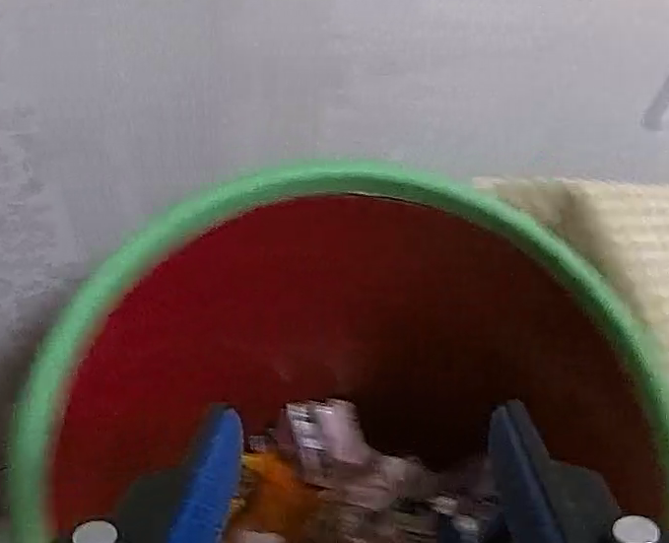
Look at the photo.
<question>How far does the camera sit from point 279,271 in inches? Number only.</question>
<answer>11.1</answer>
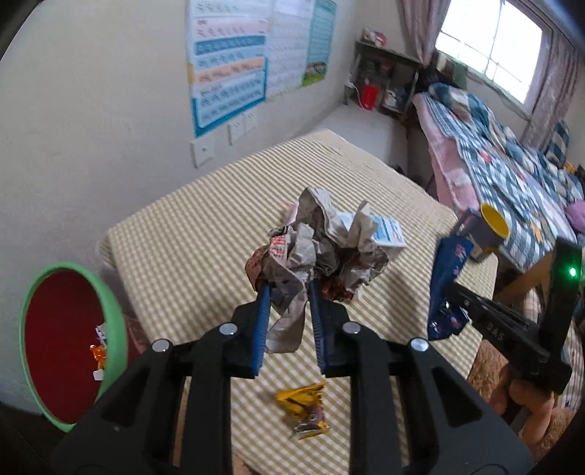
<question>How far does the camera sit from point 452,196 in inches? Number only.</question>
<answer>18.9</answer>
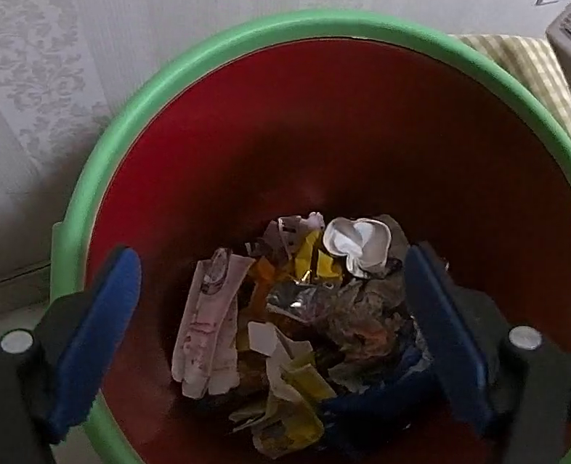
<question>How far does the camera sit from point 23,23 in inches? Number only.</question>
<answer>9.2</answer>
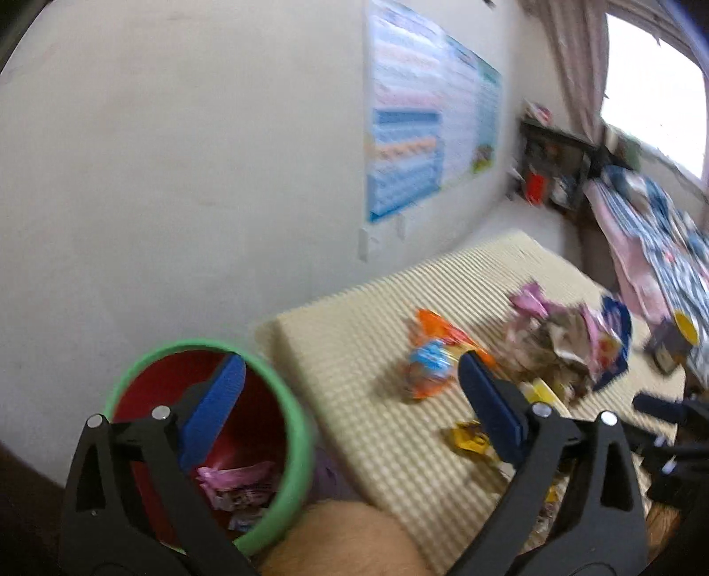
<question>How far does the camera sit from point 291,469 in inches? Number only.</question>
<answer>6.8</answer>
